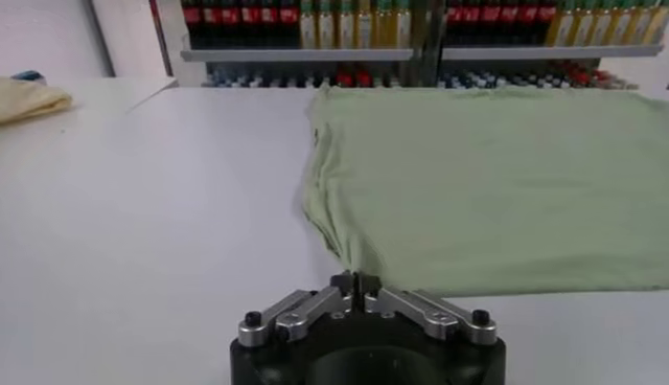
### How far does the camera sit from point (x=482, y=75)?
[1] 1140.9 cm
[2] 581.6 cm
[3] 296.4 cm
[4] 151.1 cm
4

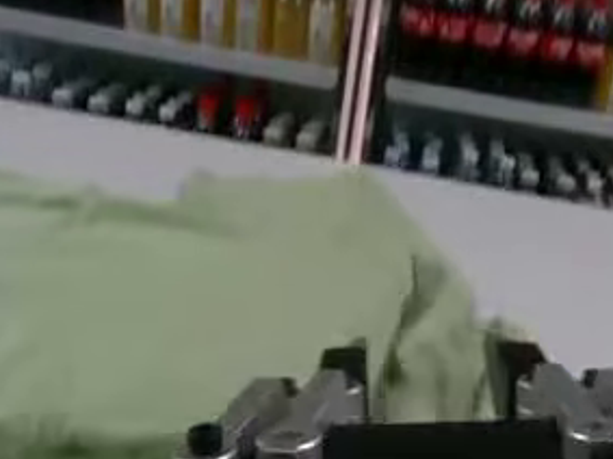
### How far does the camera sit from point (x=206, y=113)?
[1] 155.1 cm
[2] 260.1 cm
1

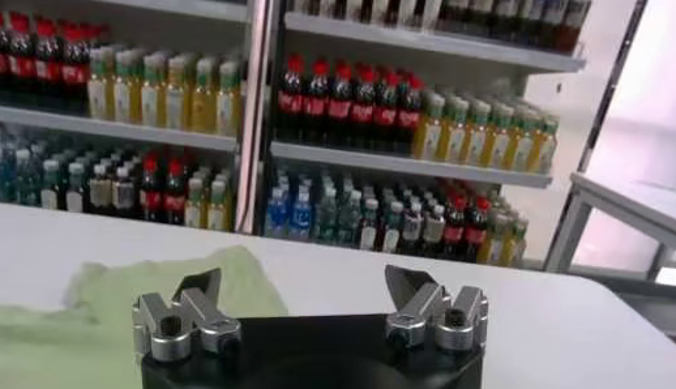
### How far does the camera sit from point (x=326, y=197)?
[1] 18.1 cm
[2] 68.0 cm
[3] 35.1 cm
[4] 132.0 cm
4

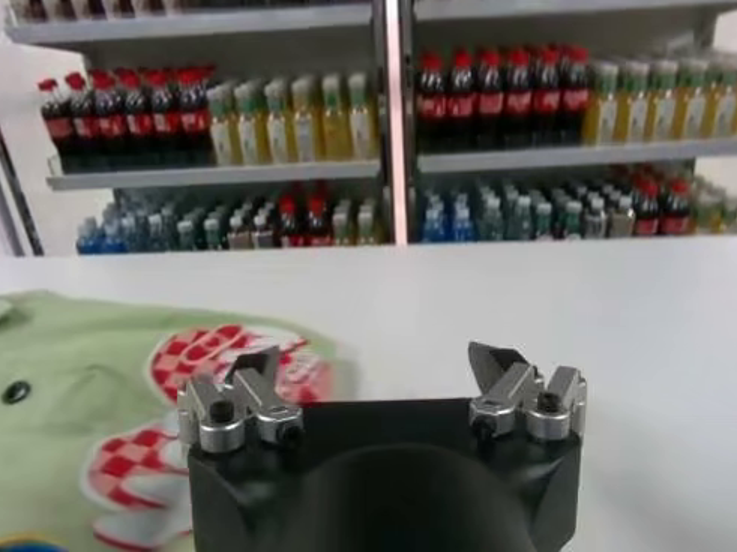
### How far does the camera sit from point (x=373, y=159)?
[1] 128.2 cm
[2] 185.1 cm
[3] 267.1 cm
1

